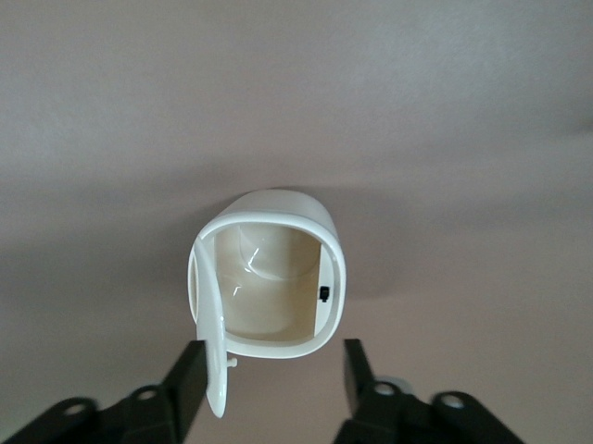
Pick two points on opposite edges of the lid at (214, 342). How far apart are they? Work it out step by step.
Actual span: about 12.2 cm
Opposite edges: (195, 239), (226, 403)
Span in pixels = sqrt((226 - 195)^2 + (403 - 239)^2) = 167 px
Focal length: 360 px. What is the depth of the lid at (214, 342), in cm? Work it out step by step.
Depth = focal length * actual span / span in pixels = 360 * 12.2 / 167 = 26.3 cm
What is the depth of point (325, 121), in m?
0.38
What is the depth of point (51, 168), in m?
0.41
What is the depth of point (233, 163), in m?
0.40
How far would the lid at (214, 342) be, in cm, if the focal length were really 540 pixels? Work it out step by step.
Depth = focal length * actual span / span in pixels = 540 * 12.2 / 167 = 39.4 cm
